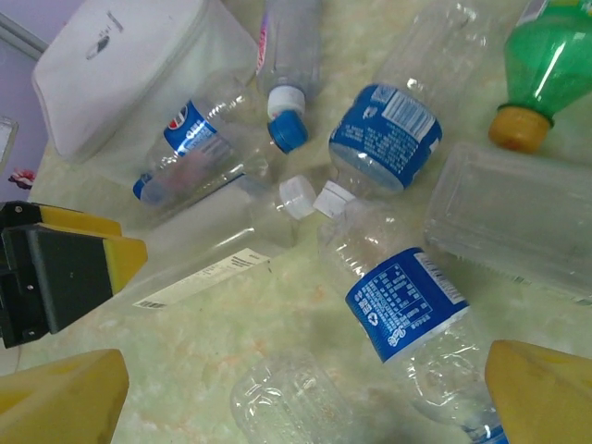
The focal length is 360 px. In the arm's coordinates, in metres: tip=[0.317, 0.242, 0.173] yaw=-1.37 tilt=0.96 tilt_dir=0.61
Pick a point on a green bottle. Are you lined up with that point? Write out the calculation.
Green bottle: at (549, 43)
Going straight down, the gripper lands at: (413, 370)
Gap right in the picture ≈ 0.099 m
Gap up in the picture ≈ 0.164 m
Picture right, in the arm's axes = (cos(yaw), sin(yaw)) = (cos(-1.37), sin(-1.37)) = (0.199, -0.980)
Picture up, in the arm's axes = (-sin(yaw), cos(yaw)) = (0.980, 0.199)
Move = gap right × picture right + gap up × picture up = 0.099 × (0.199, -0.980) + 0.164 × (0.980, 0.199) = (0.180, -0.064) m
Target = tip + move = (0.317, 0.242) + (0.180, -0.064) = (0.497, 0.178) m
Length of the move = √(0.180² + (-0.064)²) = 0.191 m
Lined up (within 0.02 m)? 0.191 ≥ 0.02, so no
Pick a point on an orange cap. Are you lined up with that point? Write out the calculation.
Orange cap: at (519, 129)
Going straight down, the gripper lands at: (413, 370)
Gap right in the picture ≈ 0.075 m
Gap up in the picture ≈ 0.127 m
Picture right, in the arm's axes = (cos(yaw), sin(yaw)) = (cos(-1.37), sin(-1.37)) = (0.199, -0.980)
Picture up, in the arm's axes = (-sin(yaw), cos(yaw)) = (0.980, 0.199)
Move = gap right × picture right + gap up × picture up = 0.075 × (0.199, -0.980) + 0.127 × (0.980, 0.199) = (0.139, -0.048) m
Target = tip + move = (0.317, 0.242) + (0.139, -0.048) = (0.456, 0.194) m
Length of the move = √(0.139² + (-0.048)²) = 0.147 m
Lined up (within 0.02 m)? 0.147 ≥ 0.02, so no
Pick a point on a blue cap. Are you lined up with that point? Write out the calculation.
Blue cap: at (289, 131)
Going straight down, the gripper lands at: (413, 370)
Gap right in the picture ≈ -0.075 m
Gap up in the picture ≈ 0.180 m
Picture right, in the arm's axes = (cos(yaw), sin(yaw)) = (cos(-1.37), sin(-1.37)) = (0.199, -0.980)
Picture up, in the arm's axes = (-sin(yaw), cos(yaw)) = (0.980, 0.199)
Move = gap right × picture right + gap up × picture up = -0.075 × (0.199, -0.980) + 0.180 × (0.980, 0.199) = (0.161, 0.109) m
Target = tip + move = (0.317, 0.242) + (0.161, 0.109) = (0.478, 0.351) m
Length of the move = √(0.161² + 0.109²) = 0.194 m
Lined up (within 0.02 m)? 0.194 ≥ 0.02, so no
